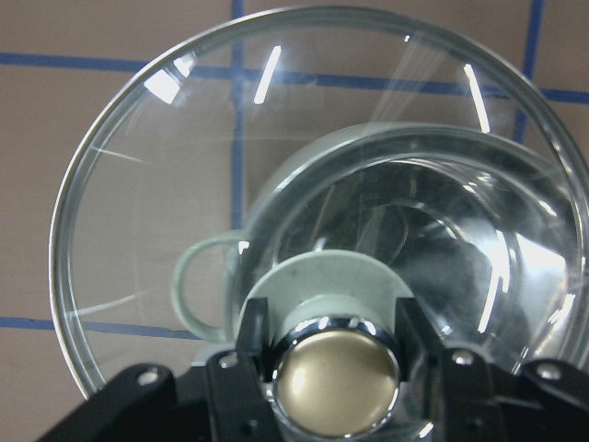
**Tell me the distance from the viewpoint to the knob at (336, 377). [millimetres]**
131 mm or so.

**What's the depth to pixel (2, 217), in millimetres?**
It's 377 mm away.

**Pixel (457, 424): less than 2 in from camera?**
No.

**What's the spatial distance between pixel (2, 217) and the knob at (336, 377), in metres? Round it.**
roughly 0.37 m

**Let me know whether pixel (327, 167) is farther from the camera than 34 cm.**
No.

